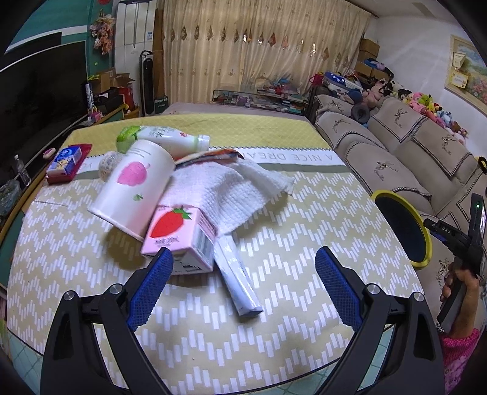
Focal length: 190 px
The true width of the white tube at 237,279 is 2 centimetres.
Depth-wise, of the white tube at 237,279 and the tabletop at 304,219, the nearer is the white tube.
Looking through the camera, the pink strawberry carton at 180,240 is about 13 centimetres away.
